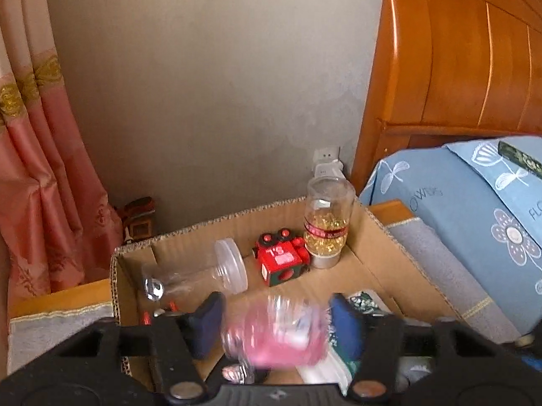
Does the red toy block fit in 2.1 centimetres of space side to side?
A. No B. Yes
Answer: A.
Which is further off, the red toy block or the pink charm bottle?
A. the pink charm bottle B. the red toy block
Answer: B.
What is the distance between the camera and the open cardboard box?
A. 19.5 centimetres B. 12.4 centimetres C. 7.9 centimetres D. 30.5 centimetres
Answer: D.
